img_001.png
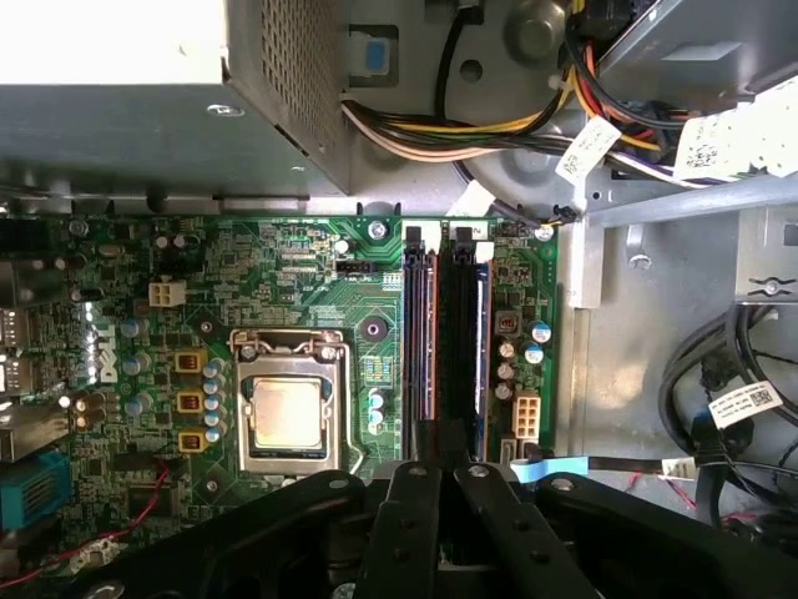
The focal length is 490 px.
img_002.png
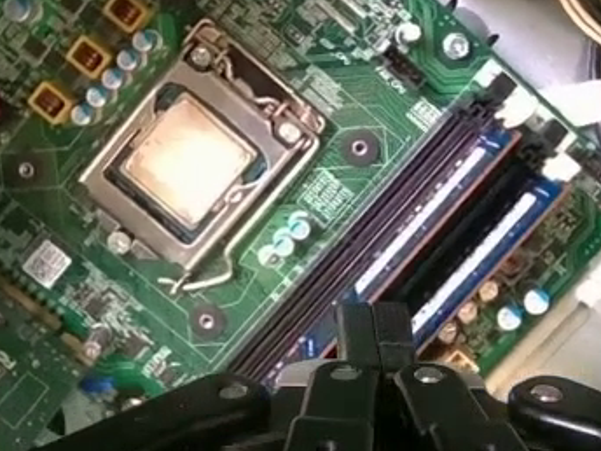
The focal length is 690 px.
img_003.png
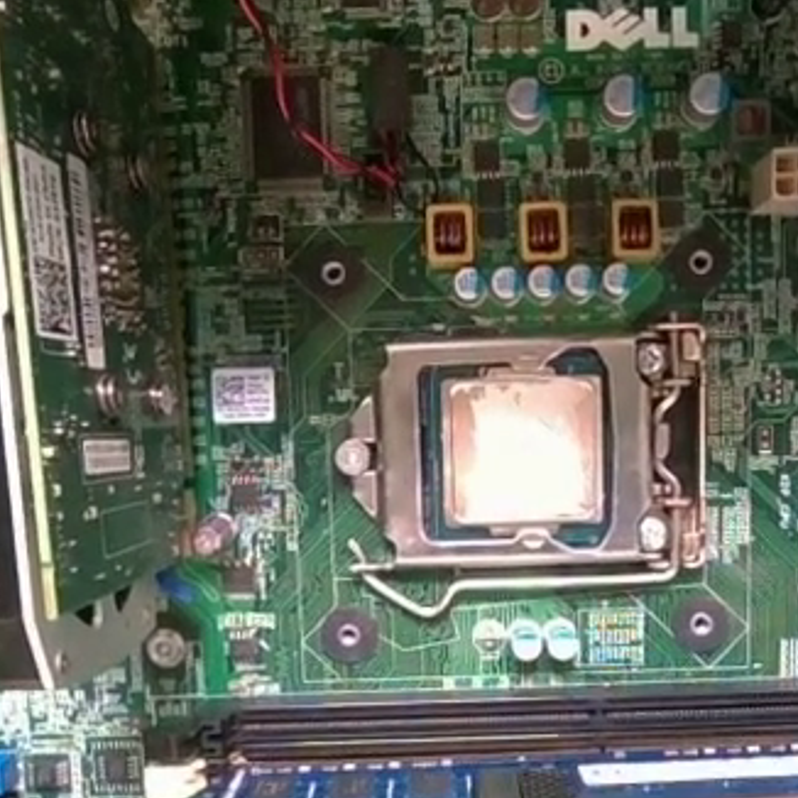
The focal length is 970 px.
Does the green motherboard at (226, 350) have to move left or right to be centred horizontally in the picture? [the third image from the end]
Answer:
Right.
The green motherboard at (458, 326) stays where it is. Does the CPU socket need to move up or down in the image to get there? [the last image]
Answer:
Up.
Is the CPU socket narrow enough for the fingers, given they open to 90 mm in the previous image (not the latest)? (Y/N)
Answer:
Y.
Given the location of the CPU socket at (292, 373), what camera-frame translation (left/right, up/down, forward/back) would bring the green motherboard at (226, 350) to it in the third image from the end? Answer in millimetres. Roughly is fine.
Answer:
Right by 31 mm / down by 10 mm / back by 3 mm.
